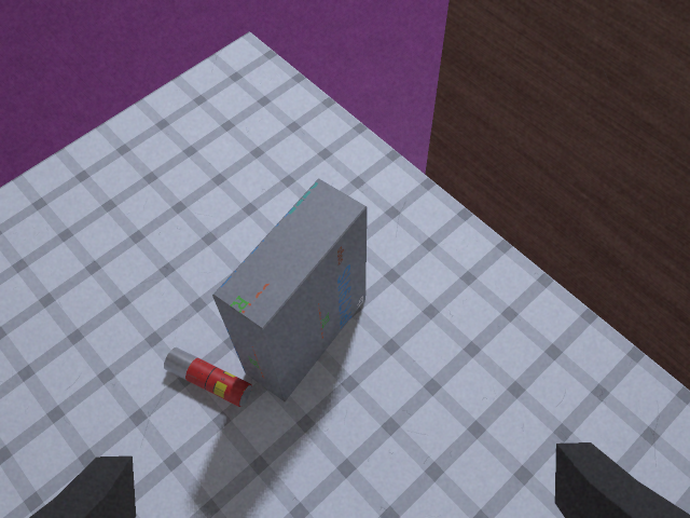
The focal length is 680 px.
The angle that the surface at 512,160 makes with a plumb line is 0 degrees.
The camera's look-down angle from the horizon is 60 degrees.
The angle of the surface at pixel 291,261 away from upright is 90 degrees.
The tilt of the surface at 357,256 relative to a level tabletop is 90 degrees.
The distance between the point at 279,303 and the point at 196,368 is 0.135 meters.
